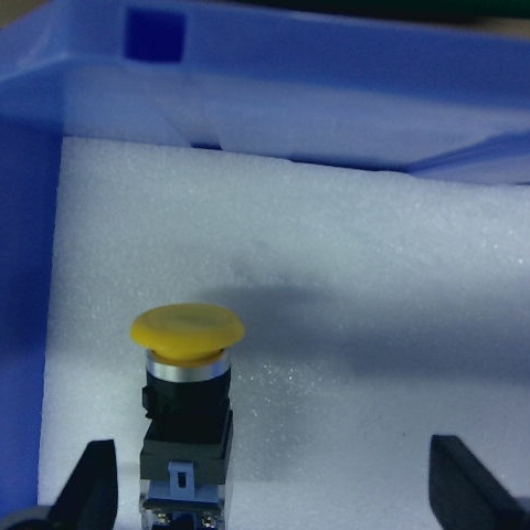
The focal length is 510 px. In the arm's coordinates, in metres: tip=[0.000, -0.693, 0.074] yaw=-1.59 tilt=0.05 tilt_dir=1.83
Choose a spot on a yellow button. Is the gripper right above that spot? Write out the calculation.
Yellow button: at (186, 334)
Spot straight below the gripper: (266, 393)
Error right in the picture ≈ -0.028 m
Error up in the picture ≈ 0.034 m
Picture right, in the arm's axes = (cos(yaw), sin(yaw)) = (cos(-1.59), sin(-1.59)) = (-0.019, -1.000)
Picture up, in the arm's axes = (-sin(yaw), cos(yaw)) = (1.000, -0.019)
Move = error right × picture right + error up × picture up = -0.028 × (-0.019, -1.000) + 0.034 × (1.000, -0.019) = (0.035, 0.027) m
New position = tip + move = (0.000, -0.693) + (0.035, 0.027) = (0.035, -0.666) m
Distance to move = √(0.035² + 0.027²) = 0.044 m
Lined up (within 0.02 m)? 0.044 ≥ 0.02, so no
